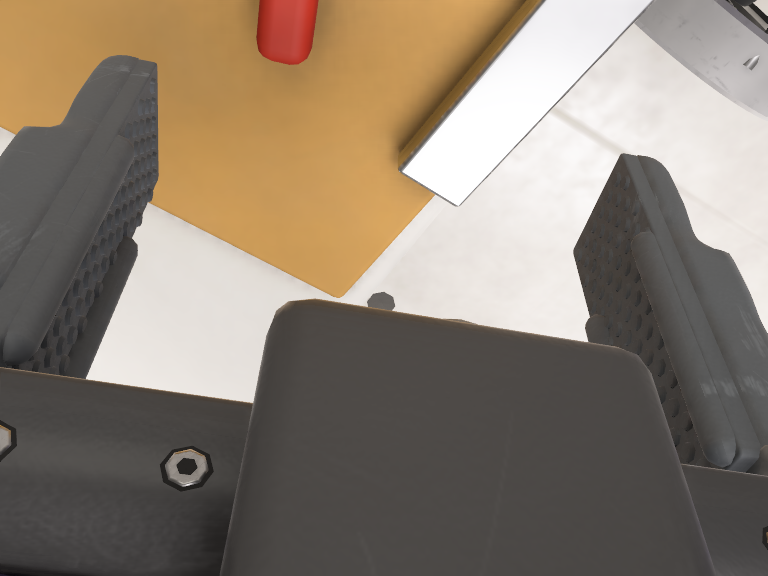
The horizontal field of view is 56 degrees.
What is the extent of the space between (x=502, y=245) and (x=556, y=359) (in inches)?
53.85

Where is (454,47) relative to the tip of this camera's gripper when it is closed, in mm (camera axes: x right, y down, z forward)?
(24, -57, 96)

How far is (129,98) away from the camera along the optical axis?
0.129m

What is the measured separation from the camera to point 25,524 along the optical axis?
2.41 inches

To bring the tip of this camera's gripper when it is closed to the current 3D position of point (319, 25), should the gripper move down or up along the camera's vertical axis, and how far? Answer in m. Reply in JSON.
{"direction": "up", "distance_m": 0.063}

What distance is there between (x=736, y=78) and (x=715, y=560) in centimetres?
83.3

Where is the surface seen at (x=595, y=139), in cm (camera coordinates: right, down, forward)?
(36.2, -25.4, 124.4)

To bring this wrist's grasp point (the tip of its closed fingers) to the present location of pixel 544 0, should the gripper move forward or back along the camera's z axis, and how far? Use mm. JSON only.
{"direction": "forward", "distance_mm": 73}

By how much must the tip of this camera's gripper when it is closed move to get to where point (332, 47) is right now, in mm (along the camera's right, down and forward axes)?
(-18, -57, 97)

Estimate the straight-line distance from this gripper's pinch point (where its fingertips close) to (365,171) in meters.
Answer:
0.133

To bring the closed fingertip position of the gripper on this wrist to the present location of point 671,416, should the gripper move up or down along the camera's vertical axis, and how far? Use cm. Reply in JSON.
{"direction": "down", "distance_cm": 4.7}

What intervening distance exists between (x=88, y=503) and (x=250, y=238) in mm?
253

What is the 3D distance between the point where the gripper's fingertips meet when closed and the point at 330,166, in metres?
0.133

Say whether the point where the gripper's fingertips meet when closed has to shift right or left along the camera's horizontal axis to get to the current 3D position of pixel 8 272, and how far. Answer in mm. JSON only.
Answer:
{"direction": "left", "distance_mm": 49}

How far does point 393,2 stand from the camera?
24.2 centimetres

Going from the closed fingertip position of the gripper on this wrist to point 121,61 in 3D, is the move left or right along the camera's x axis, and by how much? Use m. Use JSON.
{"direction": "left", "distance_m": 0.050}

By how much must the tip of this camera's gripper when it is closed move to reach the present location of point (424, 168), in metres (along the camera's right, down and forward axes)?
(0.015, -0.018, 0.115)

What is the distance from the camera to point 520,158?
1273mm

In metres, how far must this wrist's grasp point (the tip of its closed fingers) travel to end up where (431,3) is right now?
0.111

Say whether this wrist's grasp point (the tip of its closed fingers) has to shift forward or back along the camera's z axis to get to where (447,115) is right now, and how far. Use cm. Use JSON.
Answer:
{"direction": "forward", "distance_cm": 10.1}
